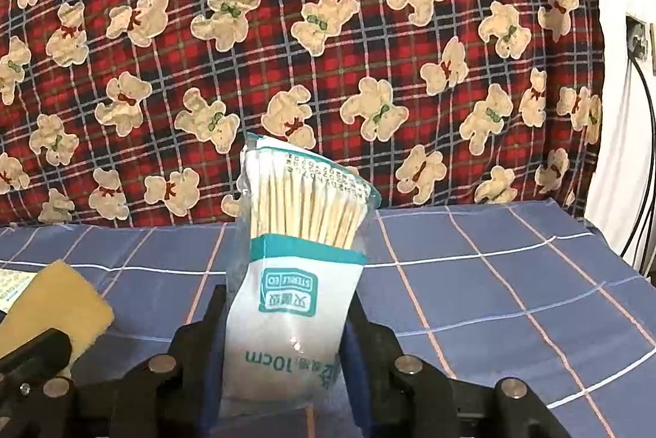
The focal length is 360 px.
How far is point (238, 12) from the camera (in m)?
0.34
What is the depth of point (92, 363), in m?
0.22
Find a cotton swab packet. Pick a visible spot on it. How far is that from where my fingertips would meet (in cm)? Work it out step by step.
Where the fingertips would meet: at (285, 301), depth ≈ 12.9 cm
Cotton swab packet: at (305, 207), depth ≈ 12.6 cm
Forward = object depth − fingertip depth = 12.6 − 12.9 = -0.3 cm
Right of the fingertips ≈ 0.7 cm
Down from the fingertips ≈ -3.5 cm
Total distance = √(forward² + right² + down²) = √((-0.3)² + 0.7² + (-3.5)²) = 3.6 cm
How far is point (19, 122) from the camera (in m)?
0.36
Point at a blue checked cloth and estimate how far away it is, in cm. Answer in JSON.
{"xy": [487, 291], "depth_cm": 26.0}
